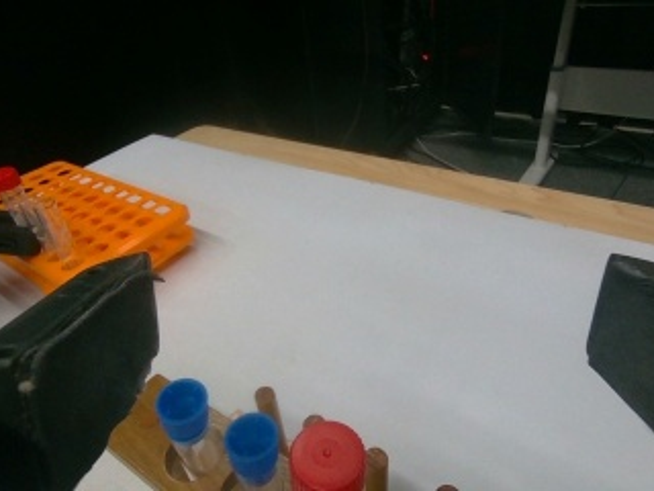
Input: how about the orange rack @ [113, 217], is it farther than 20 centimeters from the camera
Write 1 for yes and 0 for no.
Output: 1
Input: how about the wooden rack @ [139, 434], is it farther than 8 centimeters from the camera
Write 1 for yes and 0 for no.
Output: 1
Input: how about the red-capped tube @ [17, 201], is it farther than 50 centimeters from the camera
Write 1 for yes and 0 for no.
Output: 0
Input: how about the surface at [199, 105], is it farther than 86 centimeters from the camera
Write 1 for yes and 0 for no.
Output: 1
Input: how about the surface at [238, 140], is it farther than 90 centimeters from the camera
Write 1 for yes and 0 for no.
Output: 0
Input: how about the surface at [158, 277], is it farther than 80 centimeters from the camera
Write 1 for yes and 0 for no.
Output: 0
